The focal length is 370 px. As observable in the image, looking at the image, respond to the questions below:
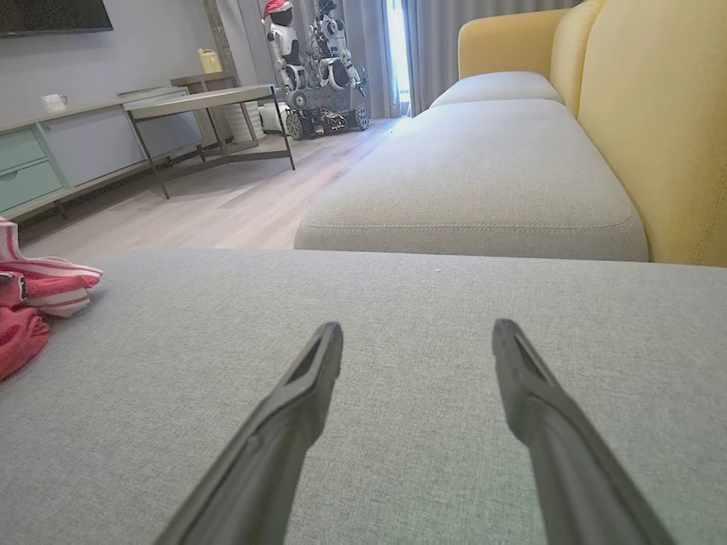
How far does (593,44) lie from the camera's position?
109.0 centimetres

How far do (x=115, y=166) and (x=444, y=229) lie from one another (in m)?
2.399

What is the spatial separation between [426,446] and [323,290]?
195 mm

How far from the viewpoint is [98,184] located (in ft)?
7.352

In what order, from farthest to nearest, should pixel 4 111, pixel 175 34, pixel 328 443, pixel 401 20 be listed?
pixel 401 20 > pixel 175 34 > pixel 4 111 > pixel 328 443

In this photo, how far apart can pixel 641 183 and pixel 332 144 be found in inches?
104.35

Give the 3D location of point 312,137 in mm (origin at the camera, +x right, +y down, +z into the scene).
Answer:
(-417, -1128, 3301)

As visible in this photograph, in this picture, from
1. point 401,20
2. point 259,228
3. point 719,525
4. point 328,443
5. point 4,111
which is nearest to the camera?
point 719,525

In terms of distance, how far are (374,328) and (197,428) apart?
13.1 centimetres

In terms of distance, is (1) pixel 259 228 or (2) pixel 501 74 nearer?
(1) pixel 259 228

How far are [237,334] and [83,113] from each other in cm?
245.8

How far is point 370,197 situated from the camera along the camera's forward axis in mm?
648

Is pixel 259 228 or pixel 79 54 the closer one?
pixel 259 228

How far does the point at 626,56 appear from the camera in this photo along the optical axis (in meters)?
0.715

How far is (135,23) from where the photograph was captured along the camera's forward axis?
2.718 metres

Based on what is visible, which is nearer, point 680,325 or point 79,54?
point 680,325

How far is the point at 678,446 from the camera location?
6.17 inches

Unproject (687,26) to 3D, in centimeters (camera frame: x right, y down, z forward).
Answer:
(42.6, -33.1, 45.1)

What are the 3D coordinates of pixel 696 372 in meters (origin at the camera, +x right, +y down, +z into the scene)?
(0.196, 0.058, 0.190)

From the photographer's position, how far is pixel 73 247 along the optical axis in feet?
5.881

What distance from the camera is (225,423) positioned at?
0.760 ft

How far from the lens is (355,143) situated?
287.6cm

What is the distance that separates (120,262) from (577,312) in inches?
21.81
